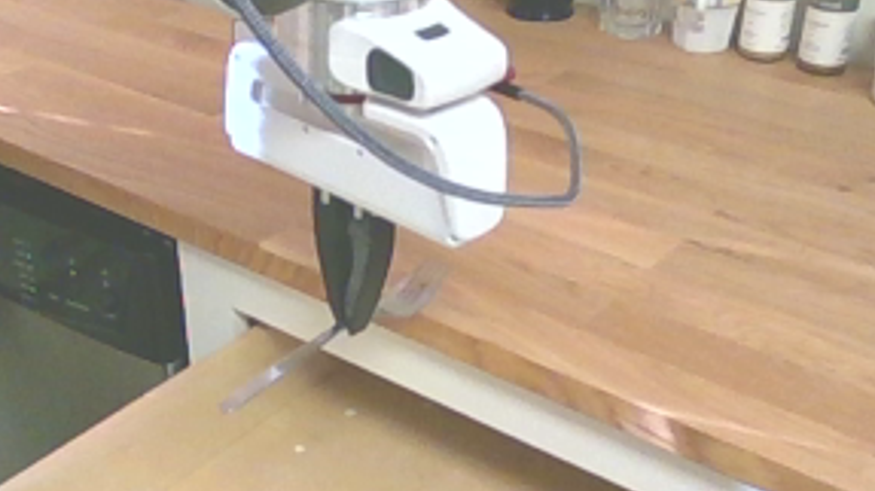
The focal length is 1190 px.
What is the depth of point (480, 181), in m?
0.62
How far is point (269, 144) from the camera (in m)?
0.72
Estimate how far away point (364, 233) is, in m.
0.69
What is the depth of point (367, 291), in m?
0.73
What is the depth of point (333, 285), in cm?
73.7
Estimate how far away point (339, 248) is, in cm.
71.8
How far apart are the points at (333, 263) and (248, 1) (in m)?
0.23
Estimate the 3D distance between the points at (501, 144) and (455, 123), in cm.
3.3
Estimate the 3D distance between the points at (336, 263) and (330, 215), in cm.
3.2
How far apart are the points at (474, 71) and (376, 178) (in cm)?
8.7
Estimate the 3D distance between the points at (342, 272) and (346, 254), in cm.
1.7
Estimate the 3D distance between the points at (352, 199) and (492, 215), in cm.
8.8
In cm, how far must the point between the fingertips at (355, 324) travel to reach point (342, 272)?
4.2
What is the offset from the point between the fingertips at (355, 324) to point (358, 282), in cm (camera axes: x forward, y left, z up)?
-3.8, -0.1, 2.6
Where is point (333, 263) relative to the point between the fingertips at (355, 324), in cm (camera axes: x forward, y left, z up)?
-2.6, 1.3, 3.8
